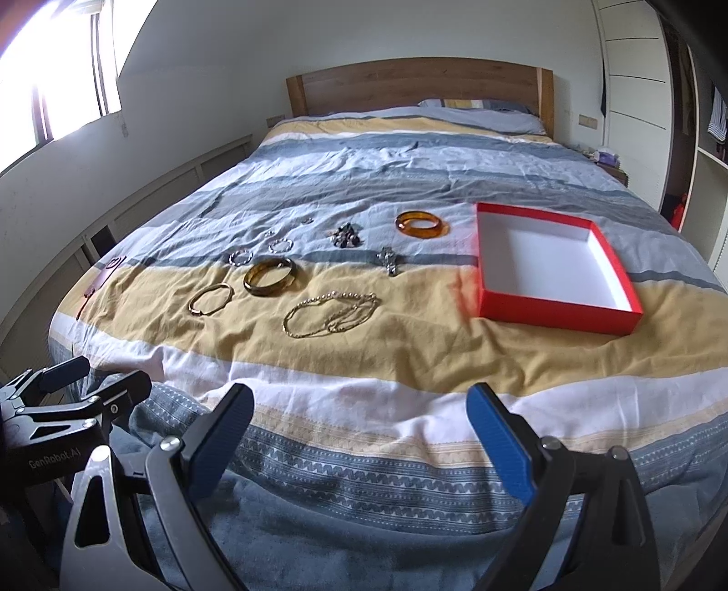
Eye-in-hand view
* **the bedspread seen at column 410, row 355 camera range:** 0.244 meters.
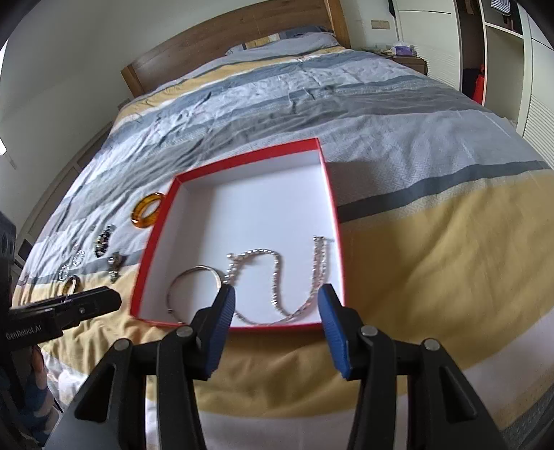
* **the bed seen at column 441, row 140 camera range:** 0.243 meters.
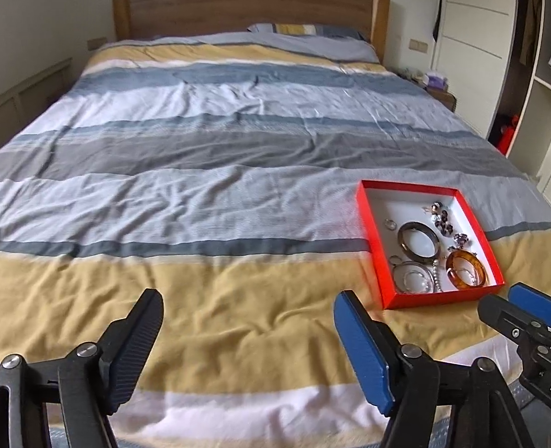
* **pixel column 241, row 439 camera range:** 0.190 meters.
